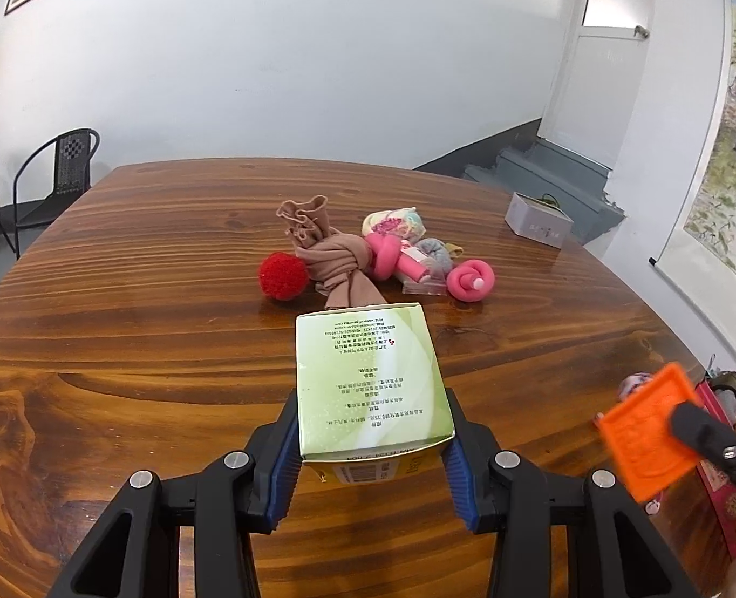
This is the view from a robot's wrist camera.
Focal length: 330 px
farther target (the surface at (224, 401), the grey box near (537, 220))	grey box near (537, 220)
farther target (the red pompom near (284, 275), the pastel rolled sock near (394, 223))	pastel rolled sock
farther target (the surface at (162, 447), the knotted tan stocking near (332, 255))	knotted tan stocking near (332, 255)
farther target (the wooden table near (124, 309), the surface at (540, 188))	surface at (540, 188)
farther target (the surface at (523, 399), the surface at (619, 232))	surface at (619, 232)
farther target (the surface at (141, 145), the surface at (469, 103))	surface at (469, 103)
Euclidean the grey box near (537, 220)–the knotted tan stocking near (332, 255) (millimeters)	416
